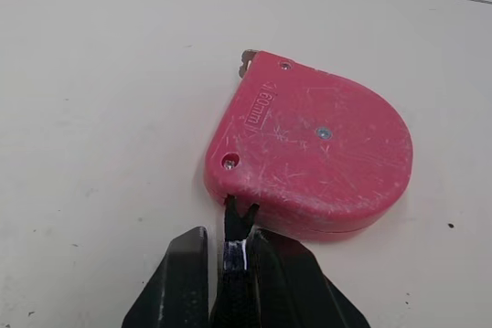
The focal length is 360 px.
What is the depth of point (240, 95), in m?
0.11
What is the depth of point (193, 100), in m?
0.13
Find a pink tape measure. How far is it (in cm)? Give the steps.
Position in the image: (321, 156)
Opposite edges: (221, 119), (403, 191)
Span in pixels = sqrt((403 - 221)^2 + (191 - 119)^2) = 196 px
Actual span: about 5.5 cm
Distance from the camera = focal length * actual span / span in pixels = 360 * 5.5 / 196 = 10.1 cm
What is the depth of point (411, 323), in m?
0.10
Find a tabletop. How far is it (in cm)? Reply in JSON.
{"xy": [47, 128], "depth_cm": 12.2}
